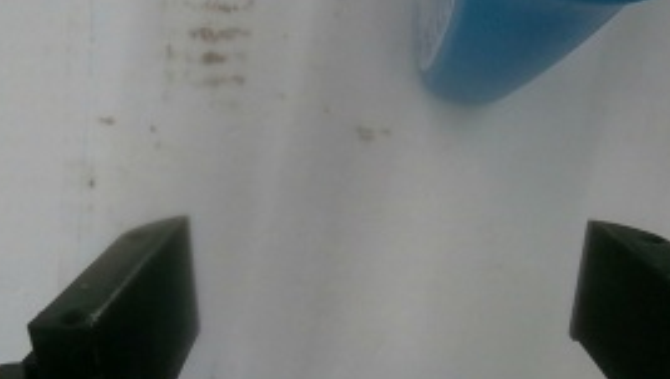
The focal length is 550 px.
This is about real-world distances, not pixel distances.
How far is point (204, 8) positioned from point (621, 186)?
8.43 inches

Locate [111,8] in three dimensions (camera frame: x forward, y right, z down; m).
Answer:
(0.266, -0.106, -0.086)

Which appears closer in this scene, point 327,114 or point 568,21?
point 568,21

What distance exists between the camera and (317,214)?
26.6 cm

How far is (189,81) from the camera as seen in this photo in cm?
26.5

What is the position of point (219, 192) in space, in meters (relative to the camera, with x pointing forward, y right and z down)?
(0.267, -0.057, 0.002)

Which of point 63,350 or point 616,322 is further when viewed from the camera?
point 616,322

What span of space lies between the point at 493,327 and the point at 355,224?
0.085 m

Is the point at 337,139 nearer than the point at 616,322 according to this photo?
No

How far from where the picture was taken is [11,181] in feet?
0.893

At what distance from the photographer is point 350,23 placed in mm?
261

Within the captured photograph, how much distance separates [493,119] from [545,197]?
0.147ft

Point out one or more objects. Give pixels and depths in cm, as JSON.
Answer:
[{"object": "bottle", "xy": [530, 8], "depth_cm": 12.1}]

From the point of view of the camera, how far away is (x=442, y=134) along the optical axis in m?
0.261

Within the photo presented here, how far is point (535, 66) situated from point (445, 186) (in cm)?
10.3

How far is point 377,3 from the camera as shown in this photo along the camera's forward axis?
0.260 meters

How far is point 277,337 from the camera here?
0.885 ft

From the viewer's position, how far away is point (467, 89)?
0.725ft
